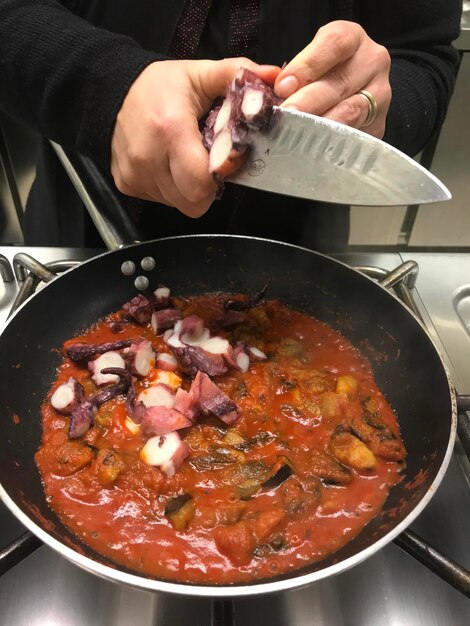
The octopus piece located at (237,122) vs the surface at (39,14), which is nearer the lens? octopus piece located at (237,122)
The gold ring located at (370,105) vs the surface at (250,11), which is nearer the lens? gold ring located at (370,105)
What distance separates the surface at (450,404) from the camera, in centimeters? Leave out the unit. 54.4
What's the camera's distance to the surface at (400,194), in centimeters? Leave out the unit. 47.8
